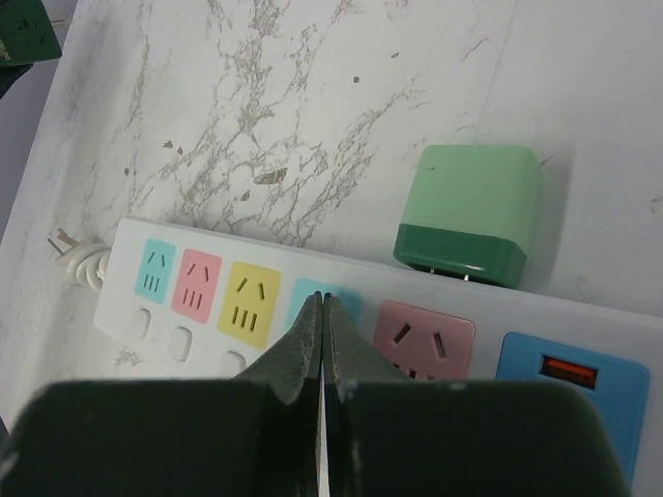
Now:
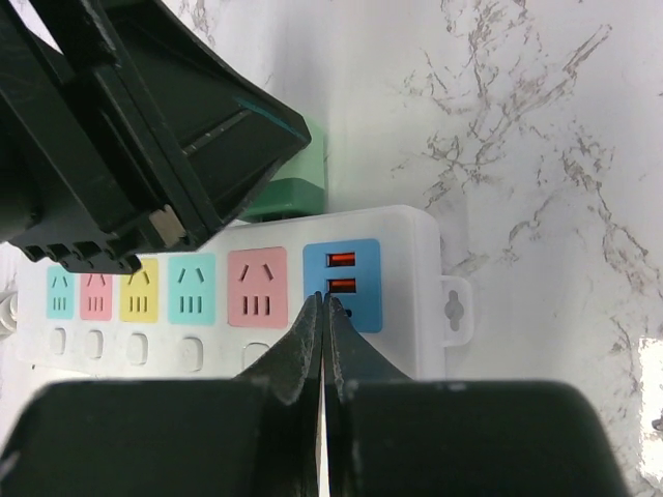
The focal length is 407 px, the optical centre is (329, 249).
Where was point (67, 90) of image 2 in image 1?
moved
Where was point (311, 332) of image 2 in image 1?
on the gripper
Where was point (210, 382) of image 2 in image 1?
on the gripper
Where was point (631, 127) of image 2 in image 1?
out of view
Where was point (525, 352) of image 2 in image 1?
out of view
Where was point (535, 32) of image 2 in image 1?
out of view
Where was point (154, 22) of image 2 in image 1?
moved
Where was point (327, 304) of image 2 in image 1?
on the gripper
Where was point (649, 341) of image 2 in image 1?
out of view
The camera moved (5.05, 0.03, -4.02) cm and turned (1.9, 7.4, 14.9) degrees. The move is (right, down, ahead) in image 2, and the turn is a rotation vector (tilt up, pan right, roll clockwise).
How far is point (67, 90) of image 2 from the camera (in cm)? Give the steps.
Match in image 1: it moved, so can't triangulate
Depth by eye ≈ 9.7 cm
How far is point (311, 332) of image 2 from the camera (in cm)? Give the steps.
Match in image 1: it moves with the camera, so can't triangulate
Depth by eye ≈ 10.6 cm
